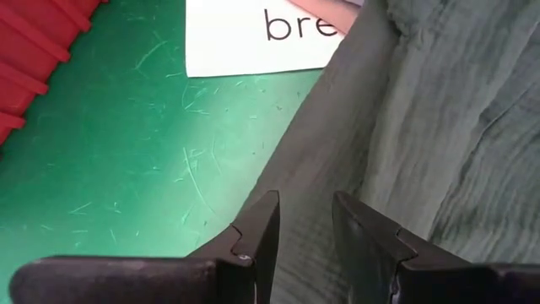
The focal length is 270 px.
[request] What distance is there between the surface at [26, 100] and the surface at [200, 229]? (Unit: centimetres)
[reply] about 17.2 centimetres
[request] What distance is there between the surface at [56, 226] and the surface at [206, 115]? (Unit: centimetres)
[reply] about 13.8 centimetres
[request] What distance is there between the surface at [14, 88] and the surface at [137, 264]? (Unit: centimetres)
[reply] about 24.4 centimetres
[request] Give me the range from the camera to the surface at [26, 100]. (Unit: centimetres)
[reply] about 21.2 centimetres
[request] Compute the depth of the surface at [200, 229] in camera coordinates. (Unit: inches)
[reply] about 7.7 inches
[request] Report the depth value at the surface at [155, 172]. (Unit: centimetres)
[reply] about 20.6 centimetres
